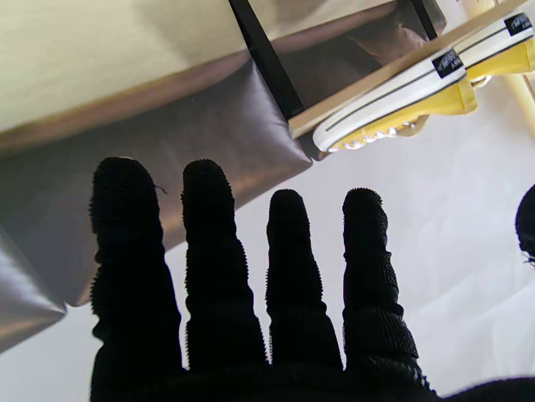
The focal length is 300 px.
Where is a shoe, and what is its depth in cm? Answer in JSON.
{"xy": [498, 51], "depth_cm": 32.9}
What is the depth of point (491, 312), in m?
0.623
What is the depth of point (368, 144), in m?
0.555
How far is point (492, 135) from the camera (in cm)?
71.6
